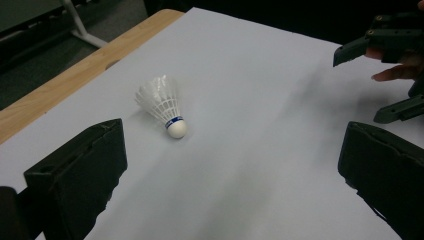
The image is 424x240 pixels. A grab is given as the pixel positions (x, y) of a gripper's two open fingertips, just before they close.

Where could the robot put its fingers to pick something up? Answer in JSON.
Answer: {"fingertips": [[129, 108], [186, 89]]}

